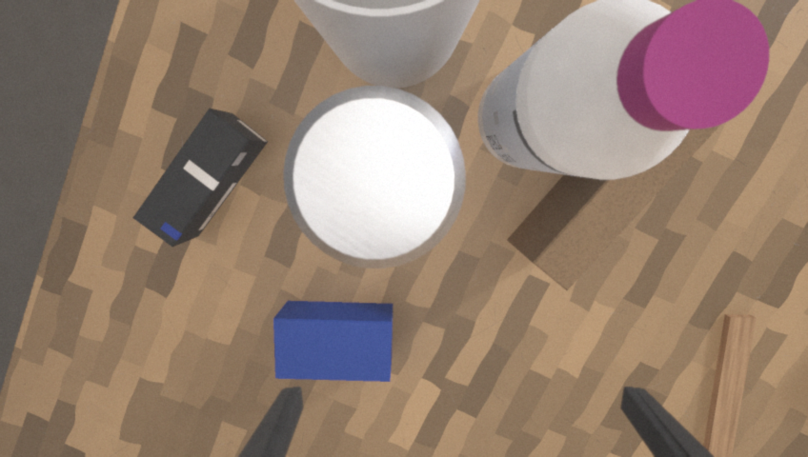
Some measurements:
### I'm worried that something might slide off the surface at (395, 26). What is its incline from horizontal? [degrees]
90

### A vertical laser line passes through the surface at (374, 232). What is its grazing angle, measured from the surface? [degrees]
90

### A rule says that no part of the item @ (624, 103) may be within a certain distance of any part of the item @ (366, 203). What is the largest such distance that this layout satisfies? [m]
0.030

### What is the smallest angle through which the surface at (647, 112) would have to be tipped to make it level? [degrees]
90

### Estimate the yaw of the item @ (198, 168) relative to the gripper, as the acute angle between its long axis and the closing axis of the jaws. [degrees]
50

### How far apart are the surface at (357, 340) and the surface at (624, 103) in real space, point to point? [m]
0.180

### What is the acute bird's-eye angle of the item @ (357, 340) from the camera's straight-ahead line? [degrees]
89

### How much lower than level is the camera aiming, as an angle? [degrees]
79

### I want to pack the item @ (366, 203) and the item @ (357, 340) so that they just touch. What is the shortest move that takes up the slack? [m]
0.060

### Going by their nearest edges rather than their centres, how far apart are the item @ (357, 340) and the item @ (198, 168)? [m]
0.068

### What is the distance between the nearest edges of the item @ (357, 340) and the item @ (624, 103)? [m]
0.111

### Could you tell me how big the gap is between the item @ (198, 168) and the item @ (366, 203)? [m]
0.048

